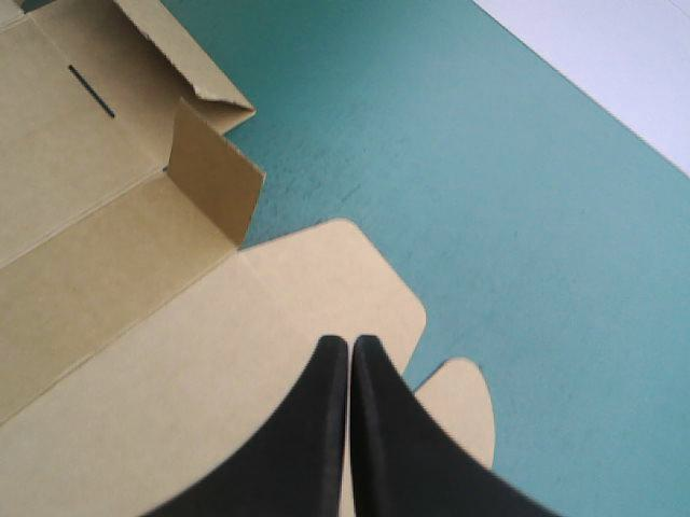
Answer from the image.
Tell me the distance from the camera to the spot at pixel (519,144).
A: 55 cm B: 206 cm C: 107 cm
A
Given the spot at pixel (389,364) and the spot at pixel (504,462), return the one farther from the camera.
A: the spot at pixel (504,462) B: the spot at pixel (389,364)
A
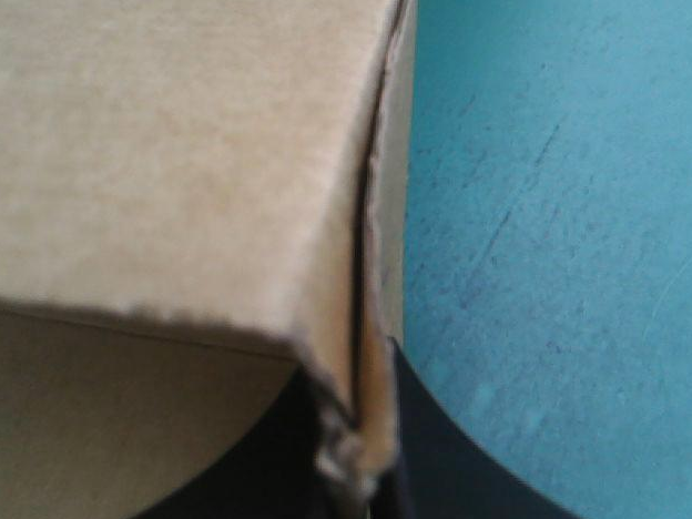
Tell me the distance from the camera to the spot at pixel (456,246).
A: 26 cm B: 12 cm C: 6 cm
A
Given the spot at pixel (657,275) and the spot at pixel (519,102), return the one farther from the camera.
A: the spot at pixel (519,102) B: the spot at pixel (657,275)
A
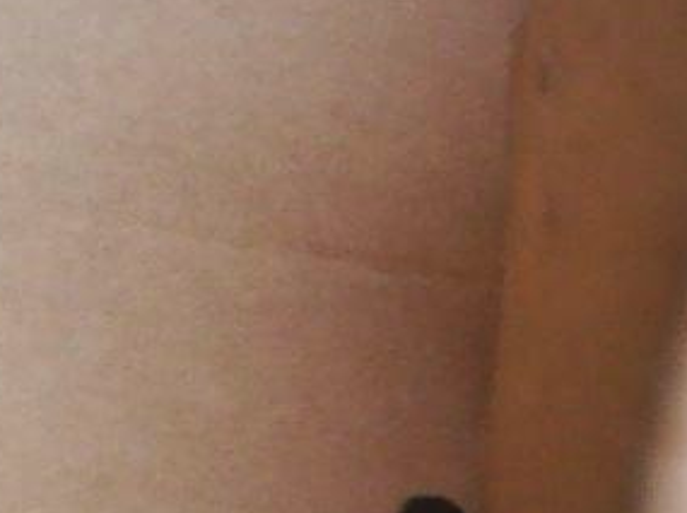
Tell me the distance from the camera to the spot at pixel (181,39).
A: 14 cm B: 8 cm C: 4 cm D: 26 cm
A
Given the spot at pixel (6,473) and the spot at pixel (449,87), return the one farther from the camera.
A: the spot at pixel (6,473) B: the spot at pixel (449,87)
A
